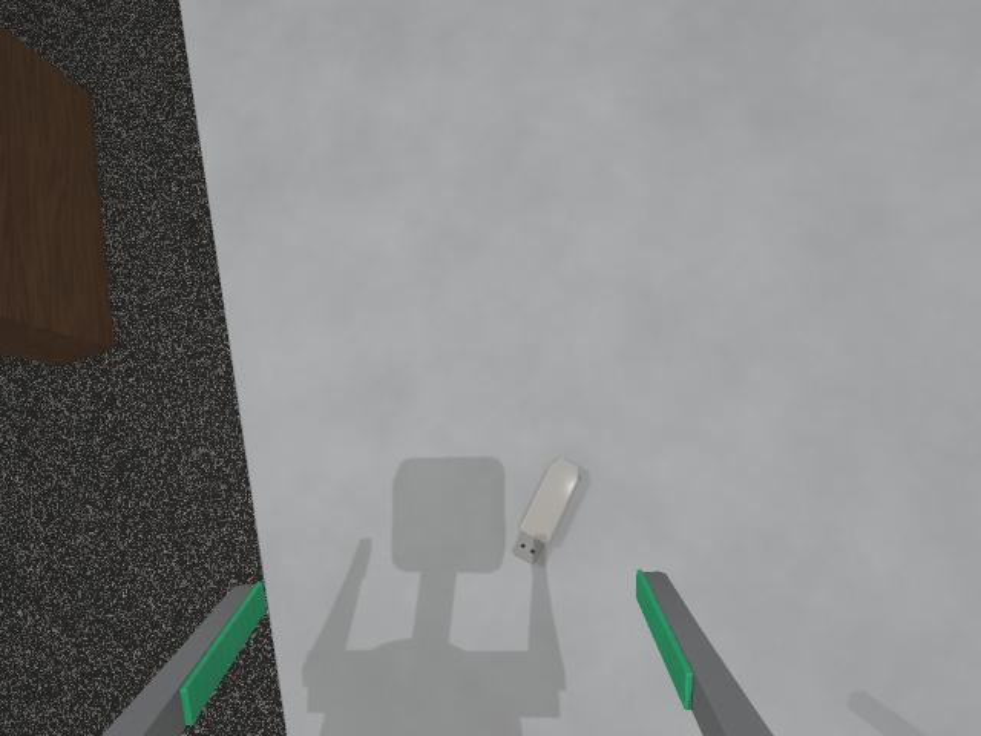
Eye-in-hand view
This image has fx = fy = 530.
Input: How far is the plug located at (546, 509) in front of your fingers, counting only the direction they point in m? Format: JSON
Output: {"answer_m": 0.152}
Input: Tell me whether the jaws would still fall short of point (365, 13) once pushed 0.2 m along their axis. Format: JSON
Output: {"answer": true}
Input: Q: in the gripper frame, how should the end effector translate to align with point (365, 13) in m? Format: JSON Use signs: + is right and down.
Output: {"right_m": -0.075, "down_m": -0.226}
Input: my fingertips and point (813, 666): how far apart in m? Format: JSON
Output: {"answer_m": 0.220}
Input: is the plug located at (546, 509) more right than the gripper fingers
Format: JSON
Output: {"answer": true}
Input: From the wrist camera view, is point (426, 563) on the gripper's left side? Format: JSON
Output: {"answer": true}
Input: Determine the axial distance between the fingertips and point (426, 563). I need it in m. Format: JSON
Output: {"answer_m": 0.158}
